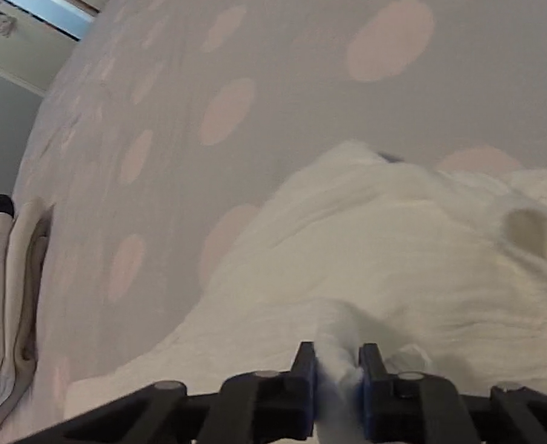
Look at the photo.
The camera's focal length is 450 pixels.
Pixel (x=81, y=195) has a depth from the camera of 62 centimeters.
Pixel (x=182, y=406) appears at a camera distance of 8 centimeters.
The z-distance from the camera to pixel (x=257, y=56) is 40 centimeters.
